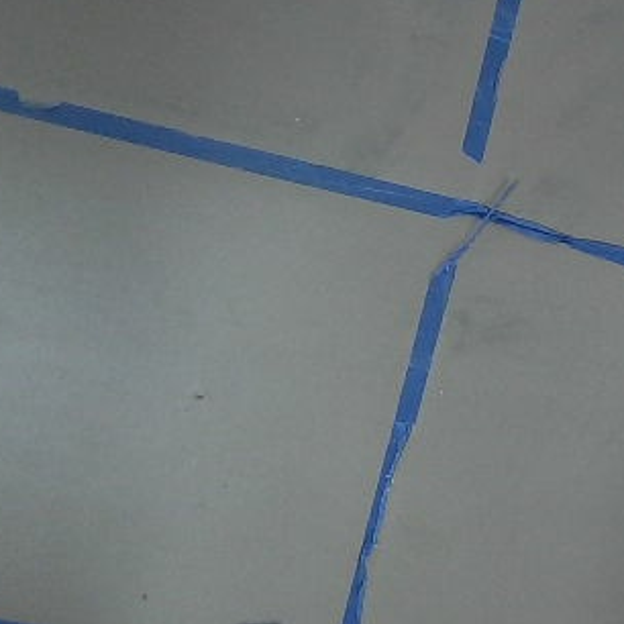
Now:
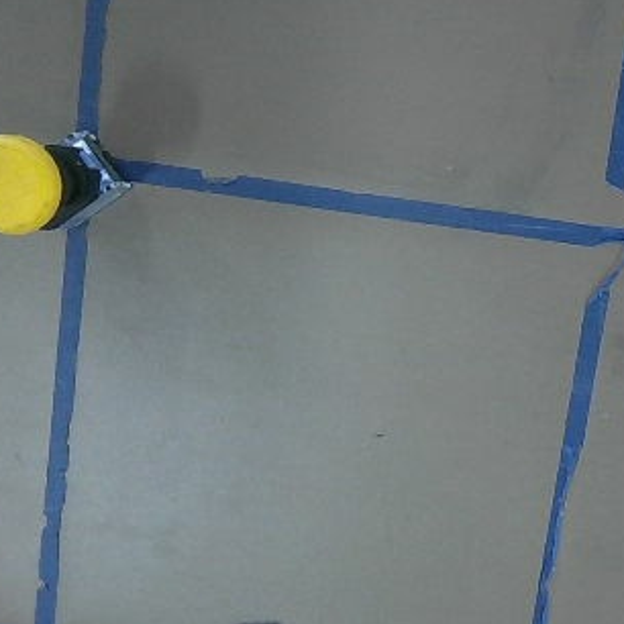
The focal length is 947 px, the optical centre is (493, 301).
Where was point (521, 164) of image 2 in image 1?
[374, 123]
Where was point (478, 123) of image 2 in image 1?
[332, 75]
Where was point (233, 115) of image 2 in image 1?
[60, 34]
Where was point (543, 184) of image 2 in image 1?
[396, 147]
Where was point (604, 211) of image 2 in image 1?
[458, 181]
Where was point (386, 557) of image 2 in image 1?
[198, 525]
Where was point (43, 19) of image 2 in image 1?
out of view
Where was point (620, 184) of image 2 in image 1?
[477, 156]
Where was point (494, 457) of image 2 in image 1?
[321, 428]
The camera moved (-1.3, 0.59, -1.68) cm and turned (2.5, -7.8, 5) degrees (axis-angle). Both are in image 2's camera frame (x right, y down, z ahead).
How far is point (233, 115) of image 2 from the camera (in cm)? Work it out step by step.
Same point in image 1: (60, 34)
Lens distortion: small
Corrected for the turn = (60, 34) rotated by (-2.5, 7.8, -5) degrees = (193, 121)
Parallax in x = 193 - 233 = -40 px
Pixels from centre = 193 - 493 = -300 px
Depth = (focal length · move right - pixels from centre · move ahead) / parallax = (947 · (-1.3) - (-300) · (-1.68)) / (-40) = (-1231.1 - 504) / (-40) = -1735.1 / (-40) = 43.4 cm
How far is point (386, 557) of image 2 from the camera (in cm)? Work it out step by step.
Same point in image 1: (198, 525)
Lens distortion: small
Corrected for the turn = (198, 525) rotated by (-2.5, 7.8, -5) degrees = (354, 580)
Parallax in x = 354 - 386 = -32 px
Pixels from centre = 354 - 493 = -139 px
Depth = (focal length · move right - pixels from centre · move ahead) / parallax = (947 · (-1.3) - (-139) · (-1.68)) / (-32) = (-1231.1 - 233.52) / (-32) = -1464.62 / (-32) = 45.8 cm
